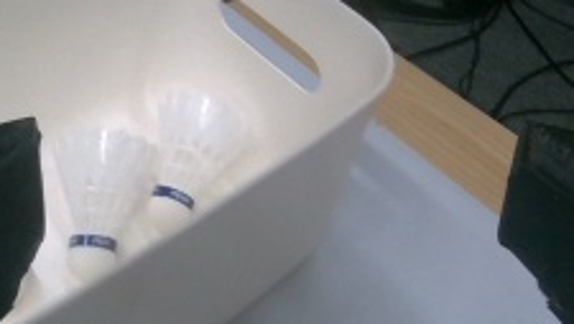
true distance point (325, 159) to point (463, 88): 50.9 inches
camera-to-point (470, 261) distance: 14.1 inches
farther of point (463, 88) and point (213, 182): Point (463, 88)
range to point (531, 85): 58.1 inches
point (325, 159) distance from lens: 8.9 inches
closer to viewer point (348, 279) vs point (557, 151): Point (557, 151)
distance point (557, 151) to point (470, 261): 11.4 inches
